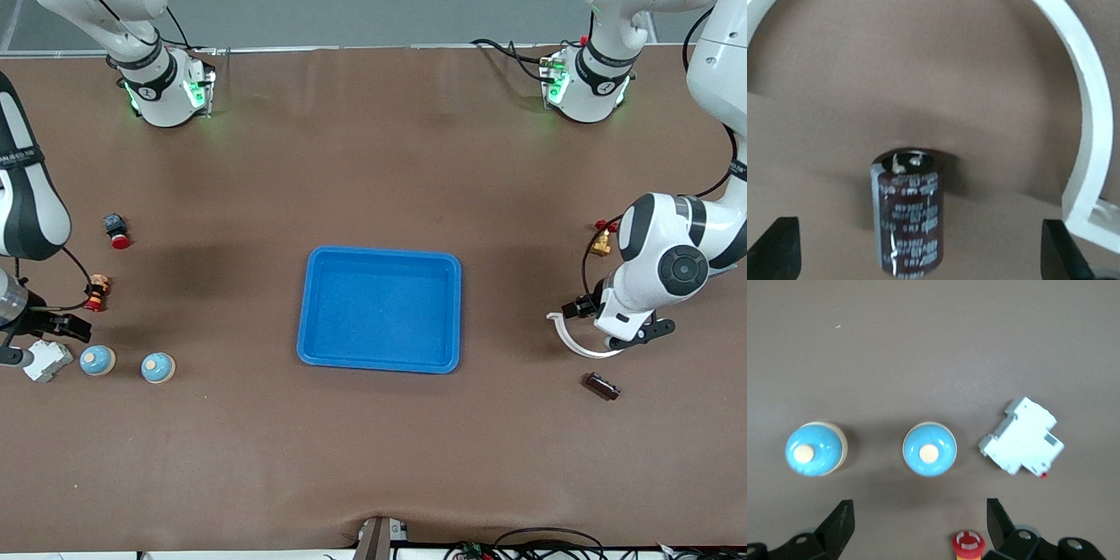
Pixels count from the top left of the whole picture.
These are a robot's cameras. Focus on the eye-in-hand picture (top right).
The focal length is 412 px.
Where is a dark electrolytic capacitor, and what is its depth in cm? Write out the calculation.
Location: (909, 214)
Opposite edges: (905, 147), (910, 278)
Size in the image = √((910 - 905)² + (278 - 147)²) = 131 px
Actual size ≈ 5.3 cm
Distance = focal length × actual size / size in the image = 412 × 5.3 / 131 = 16.7 cm
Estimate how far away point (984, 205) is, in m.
0.19
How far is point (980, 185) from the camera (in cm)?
18.5
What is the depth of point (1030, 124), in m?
0.17
